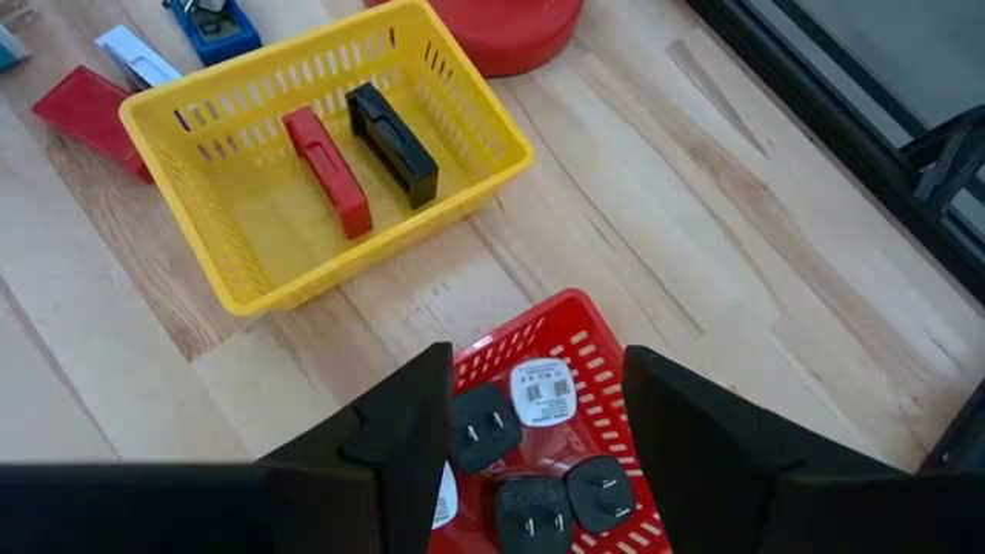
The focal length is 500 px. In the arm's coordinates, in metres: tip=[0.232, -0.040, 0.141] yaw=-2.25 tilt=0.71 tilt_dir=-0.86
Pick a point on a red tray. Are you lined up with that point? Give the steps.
Red tray: at (593, 333)
Where the gripper would land, going straight down: (479, 409)
Offset right in the image: about 0.050 m
Offset up in the image: about 0.034 m
Image right, in the arm's axes = (cos(yaw), sin(yaw)) = (cos(-2.25), sin(-2.25)) = (-0.628, -0.778)
Image up, in the arm's axes = (-sin(yaw), cos(yaw)) = (0.778, -0.628)
Move = offset right * image right + offset up * image up = 0.050 * (-0.628, -0.778) + 0.034 * (0.778, -0.628) = (-0.005, -0.060) m
Target = tip + move = (0.232, -0.040) + (-0.005, -0.060) = (0.227, -0.100) m
Length of the move = sqrt((-0.005)^2 + (-0.060)^2) = 0.060 m
Lined up (within 0.02 m)? 0.060 >= 0.02, so no
